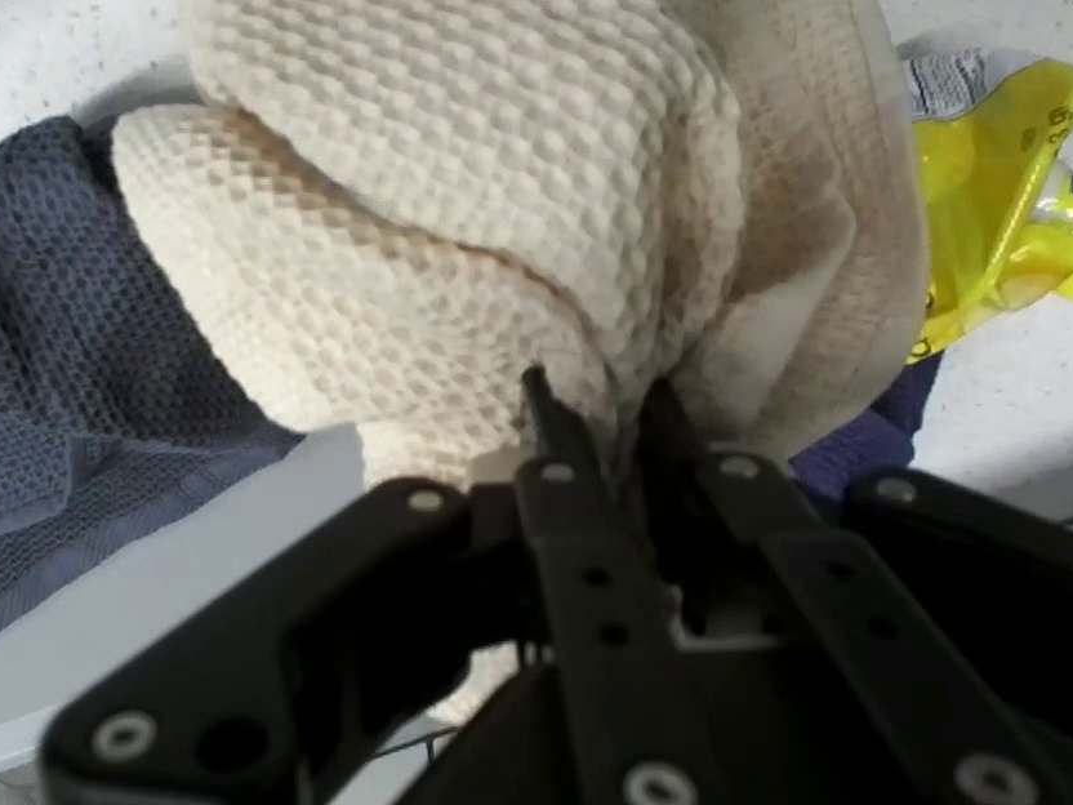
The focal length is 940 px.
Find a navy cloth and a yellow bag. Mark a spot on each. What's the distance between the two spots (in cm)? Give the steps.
Navy cloth: pixel (35, 416), depth: about 30.0 cm
Yellow bag: pixel (1027, 228), depth: about 28.2 cm
Offset in the image plane: about 31.0 cm
Depth offset = 30.0 - 28.2 = 1.8 cm
Distance = sqrt(offset in the image plane^2 + depth offset^2) = sqrt(31.0^2 + 1.8^2) = 31.1 cm
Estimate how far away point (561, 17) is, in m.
0.137
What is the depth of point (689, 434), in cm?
13.6
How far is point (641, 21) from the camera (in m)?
0.134
